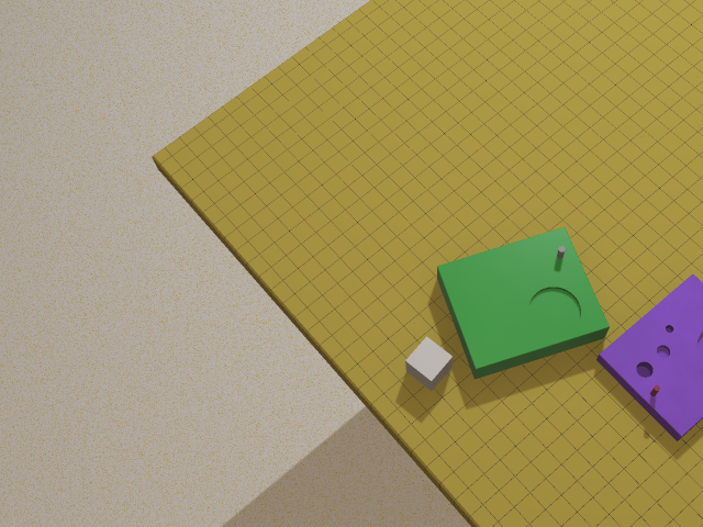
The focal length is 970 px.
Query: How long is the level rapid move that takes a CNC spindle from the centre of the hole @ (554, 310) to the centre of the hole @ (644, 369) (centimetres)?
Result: 9.2
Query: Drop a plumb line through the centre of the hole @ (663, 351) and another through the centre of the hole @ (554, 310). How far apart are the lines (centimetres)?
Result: 10.1
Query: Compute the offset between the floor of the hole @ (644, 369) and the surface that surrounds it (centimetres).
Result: 1.3
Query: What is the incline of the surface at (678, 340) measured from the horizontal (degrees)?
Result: 0
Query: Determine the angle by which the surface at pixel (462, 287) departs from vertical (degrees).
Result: 90
